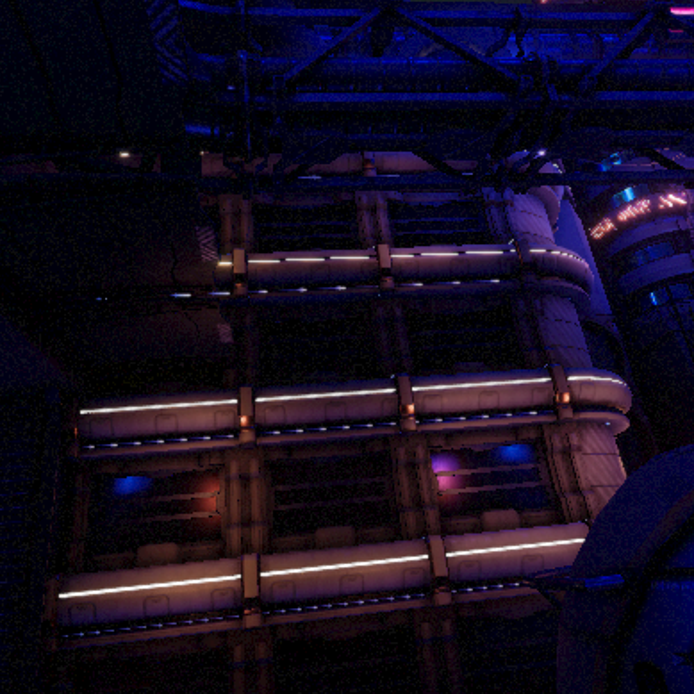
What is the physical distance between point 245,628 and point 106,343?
8.15m

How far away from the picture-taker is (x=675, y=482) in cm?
686

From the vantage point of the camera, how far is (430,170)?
70.1 feet

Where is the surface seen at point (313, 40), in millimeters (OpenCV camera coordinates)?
(-1229, -11044, 19607)

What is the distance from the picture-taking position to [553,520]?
1797cm

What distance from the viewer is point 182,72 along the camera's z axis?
273 inches

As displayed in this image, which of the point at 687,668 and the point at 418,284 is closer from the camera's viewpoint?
the point at 687,668

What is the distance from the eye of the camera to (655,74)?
9692 mm

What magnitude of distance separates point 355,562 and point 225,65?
1272 centimetres

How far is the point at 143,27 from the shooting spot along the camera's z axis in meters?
6.31

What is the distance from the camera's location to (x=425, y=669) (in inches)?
629

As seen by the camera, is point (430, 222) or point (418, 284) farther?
point (430, 222)

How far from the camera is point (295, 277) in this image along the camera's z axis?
61.8ft

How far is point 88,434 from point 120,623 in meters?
4.99

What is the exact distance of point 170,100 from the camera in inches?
291

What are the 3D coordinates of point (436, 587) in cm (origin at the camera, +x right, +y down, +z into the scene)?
(236, 637, 1596)

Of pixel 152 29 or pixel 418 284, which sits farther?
pixel 418 284

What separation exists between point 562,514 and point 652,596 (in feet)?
40.7

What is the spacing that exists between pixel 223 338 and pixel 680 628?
12.0m

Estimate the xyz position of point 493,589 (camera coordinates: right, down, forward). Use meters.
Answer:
(3.98, 6.57, 16.40)

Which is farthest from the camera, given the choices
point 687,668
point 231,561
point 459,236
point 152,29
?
point 459,236

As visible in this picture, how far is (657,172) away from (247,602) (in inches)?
550

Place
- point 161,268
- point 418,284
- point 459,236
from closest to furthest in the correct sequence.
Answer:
1. point 161,268
2. point 418,284
3. point 459,236
